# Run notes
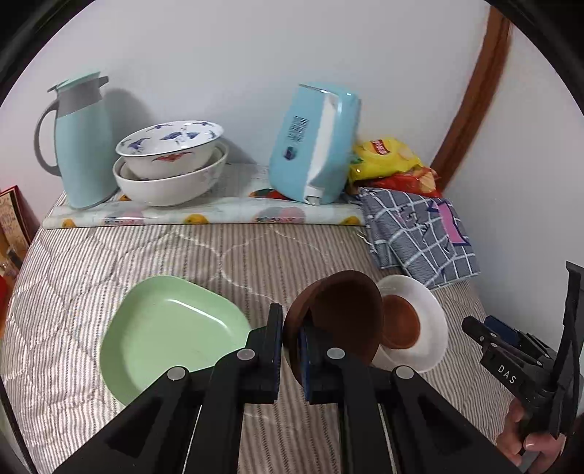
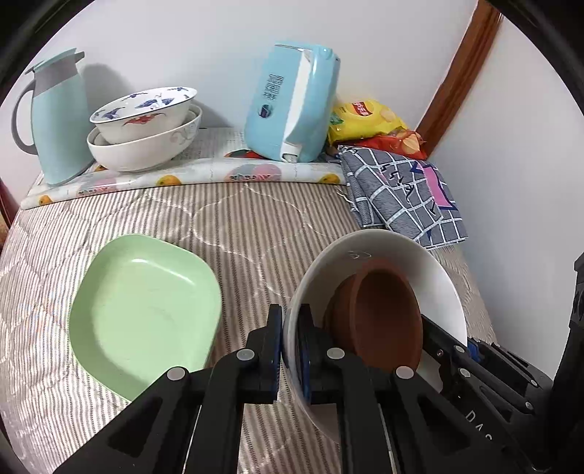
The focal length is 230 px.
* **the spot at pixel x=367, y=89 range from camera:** 39 cm
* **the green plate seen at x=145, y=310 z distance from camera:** 18 cm
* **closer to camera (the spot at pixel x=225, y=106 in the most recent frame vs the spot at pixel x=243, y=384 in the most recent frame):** the spot at pixel x=243, y=384 in the most recent frame
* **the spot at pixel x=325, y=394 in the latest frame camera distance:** 7 cm
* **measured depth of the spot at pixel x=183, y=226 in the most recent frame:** 25 cm
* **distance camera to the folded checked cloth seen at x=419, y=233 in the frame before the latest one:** 35 cm
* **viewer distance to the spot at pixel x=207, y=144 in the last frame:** 35 cm
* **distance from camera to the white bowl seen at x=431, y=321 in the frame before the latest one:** 24 cm
